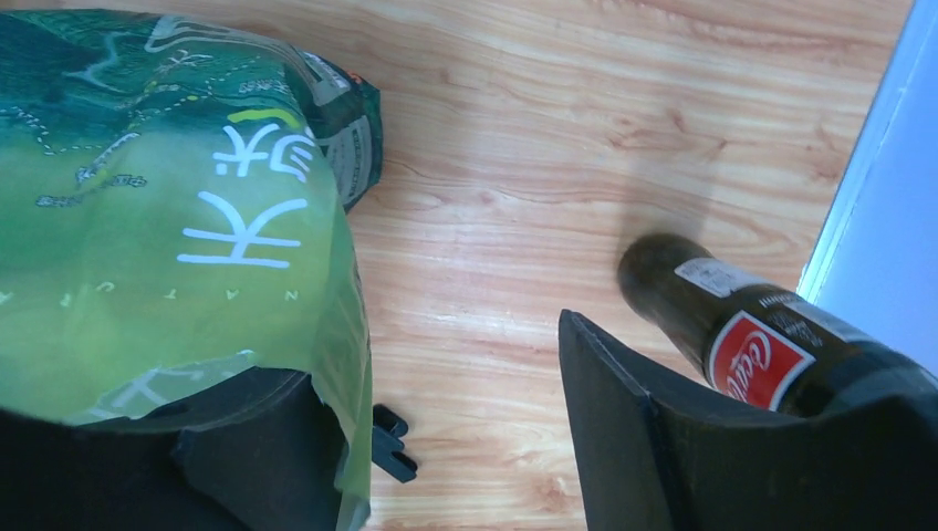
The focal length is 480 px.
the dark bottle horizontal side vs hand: right
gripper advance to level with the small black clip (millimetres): 55
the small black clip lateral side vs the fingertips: left
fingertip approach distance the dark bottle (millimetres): 21
